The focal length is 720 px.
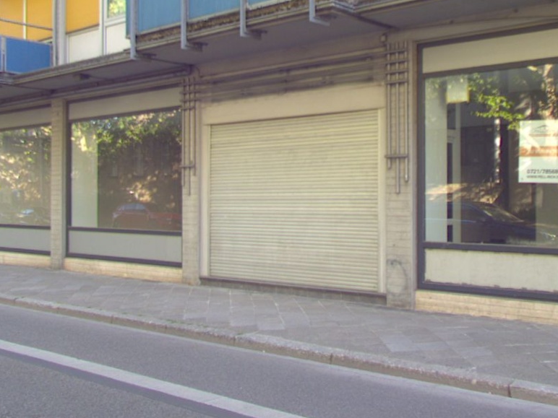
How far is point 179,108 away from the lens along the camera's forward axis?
1197cm

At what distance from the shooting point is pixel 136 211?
2079 cm

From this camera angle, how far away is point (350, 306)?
964cm

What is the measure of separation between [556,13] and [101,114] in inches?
340

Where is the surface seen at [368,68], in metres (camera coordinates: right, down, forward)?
(1.20, -1.85, 9.68)

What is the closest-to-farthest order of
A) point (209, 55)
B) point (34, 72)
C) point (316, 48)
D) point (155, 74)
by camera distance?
point (316, 48) → point (209, 55) → point (155, 74) → point (34, 72)

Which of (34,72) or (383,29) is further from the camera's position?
(34,72)

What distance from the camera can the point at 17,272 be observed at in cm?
1466

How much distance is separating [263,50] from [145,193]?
11.2m

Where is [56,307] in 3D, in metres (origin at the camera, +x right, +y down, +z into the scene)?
(-3.22, 1.39, 10.39)

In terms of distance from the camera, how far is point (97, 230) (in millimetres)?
13704

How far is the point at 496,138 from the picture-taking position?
19.2m

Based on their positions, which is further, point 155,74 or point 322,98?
point 155,74

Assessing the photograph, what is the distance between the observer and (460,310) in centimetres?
888

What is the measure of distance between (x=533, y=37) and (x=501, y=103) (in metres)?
6.56

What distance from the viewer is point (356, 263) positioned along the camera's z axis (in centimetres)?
990

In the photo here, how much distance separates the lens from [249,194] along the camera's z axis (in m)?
11.2

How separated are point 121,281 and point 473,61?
284 inches

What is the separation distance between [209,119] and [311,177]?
2308 mm

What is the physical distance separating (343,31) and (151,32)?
9.58 ft

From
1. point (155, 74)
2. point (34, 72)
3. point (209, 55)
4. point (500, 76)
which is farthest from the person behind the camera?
point (34, 72)

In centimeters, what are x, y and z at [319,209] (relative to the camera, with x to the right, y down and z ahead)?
(57, -1, 1034)

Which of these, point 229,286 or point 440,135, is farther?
point 229,286
